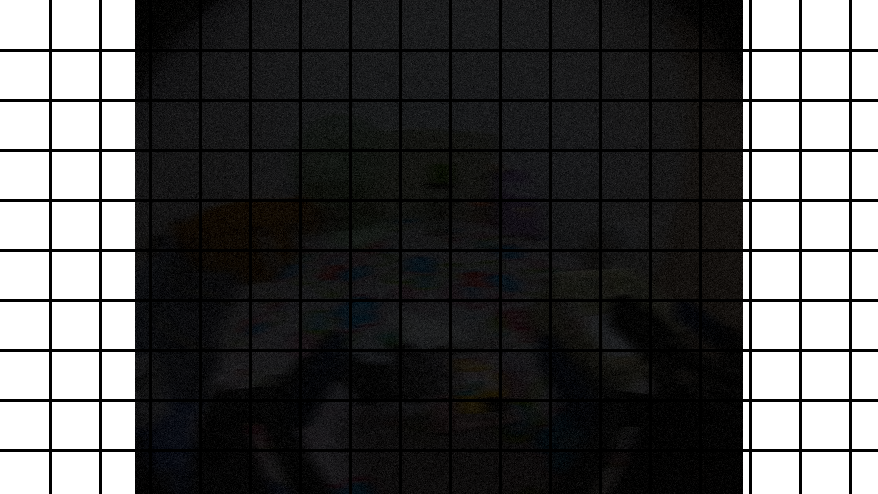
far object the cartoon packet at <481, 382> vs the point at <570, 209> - The point at <570, 209>.
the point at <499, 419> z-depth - 198 mm.
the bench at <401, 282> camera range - 432 mm.
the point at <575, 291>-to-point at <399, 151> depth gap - 336 mm.
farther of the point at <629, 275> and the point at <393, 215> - The point at <393, 215>.
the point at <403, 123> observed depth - 586 mm.
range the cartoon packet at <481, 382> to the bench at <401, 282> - 259 mm.
